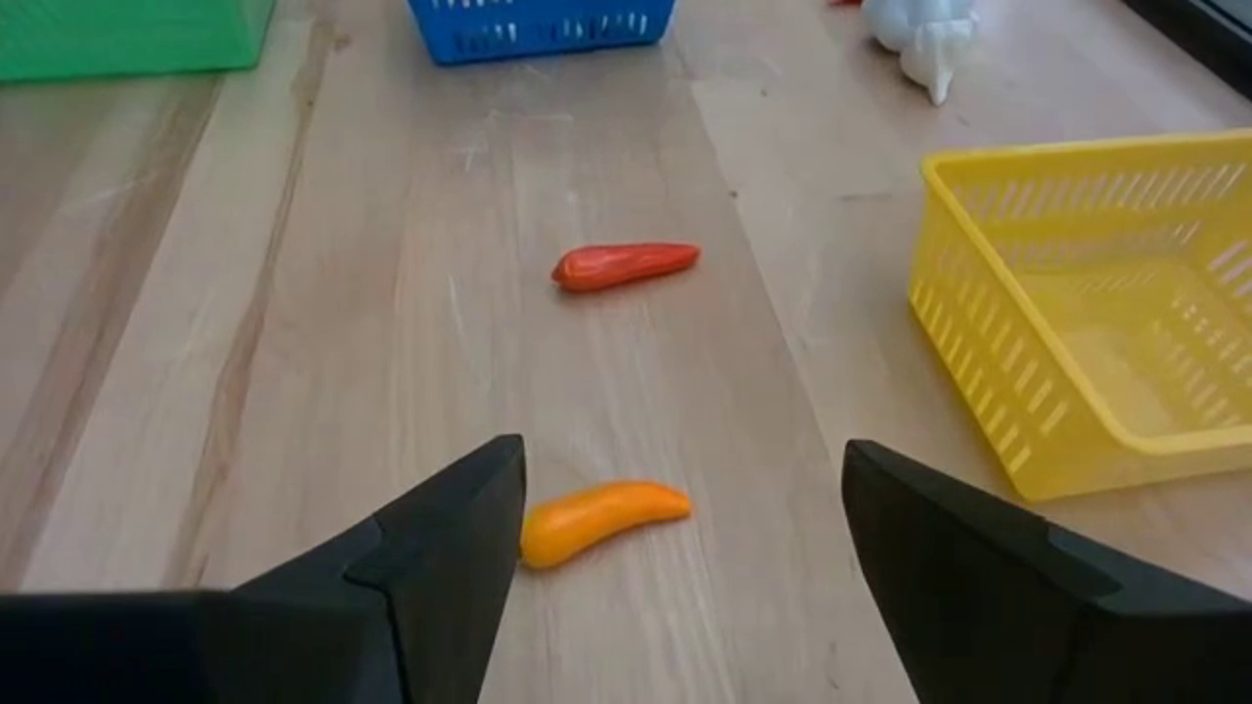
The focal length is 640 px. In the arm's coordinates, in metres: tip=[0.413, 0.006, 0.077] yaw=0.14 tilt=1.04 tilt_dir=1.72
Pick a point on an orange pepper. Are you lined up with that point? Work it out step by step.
Orange pepper: at (572, 521)
Going straight down, the gripper lands at: (669, 611)
Offset right in the picture ≈ -0.026 m
Offset up in the picture ≈ 0.020 m
Picture right, in the arm's axes = (cos(yaw), sin(yaw)) = (cos(0.14), sin(0.14)) = (0.990, 0.140)
Picture up, in the arm's axes = (-sin(yaw), cos(yaw)) = (-0.140, 0.990)
Move = offset right · picture right + offset up · picture up = -0.026 · (0.990, 0.140) + 0.020 · (-0.140, 0.990) = (-0.029, 0.016) m
New position = tip + move = (0.413, 0.006) + (-0.029, 0.016) = (0.384, 0.022) m
Distance to move = √((-0.029)² + 0.016²) = 0.033 m
Lined up (within 0.02 m)? 0.033 ≥ 0.02, so no
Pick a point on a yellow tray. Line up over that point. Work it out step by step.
Yellow tray: at (1080, 286)
Going straight down, the gripper lands at: (669, 611)
Offset right in the picture ≈ 0.165 m
Offset up in the picture ≈ 0.124 m
Picture right, in the arm's axes = (cos(yaw), sin(yaw)) = (cos(0.14), sin(0.14)) = (0.990, 0.140)
Picture up, in the arm's axes = (-sin(yaw), cos(yaw)) = (-0.140, 0.990)
Move = offset right · picture right + offset up · picture up = 0.165 · (0.990, 0.140) + 0.124 · (-0.140, 0.990) = (0.146, 0.146) m
New position = tip + move = (0.413, 0.006) + (0.146, 0.146) = (0.559, 0.152) m
Distance to move = √(0.146² + 0.146²) = 0.206 m
Lined up already (within 0.02 m)? 0.206 ≥ 0.02, so no
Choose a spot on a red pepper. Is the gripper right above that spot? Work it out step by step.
Red pepper: at (597, 266)
Going straight down, the gripper lands at: (669, 611)
Offset right in the picture ≈ -0.023 m
Offset up in the picture ≈ 0.119 m
Picture right, in the arm's axes = (cos(yaw), sin(yaw)) = (cos(0.14), sin(0.14)) = (0.990, 0.140)
Picture up, in the arm's axes = (-sin(yaw), cos(yaw)) = (-0.140, 0.990)
Move = offset right · picture right + offset up · picture up = -0.023 · (0.990, 0.140) + 0.119 · (-0.140, 0.990) = (-0.039, 0.115) m
New position = tip + move = (0.413, 0.006) + (-0.039, 0.115) = (0.374, 0.121) m
Distance to move = √((-0.039)² + 0.115²) = 0.121 m
Lined up (within 0.02 m)? 0.121 ≥ 0.02, so no
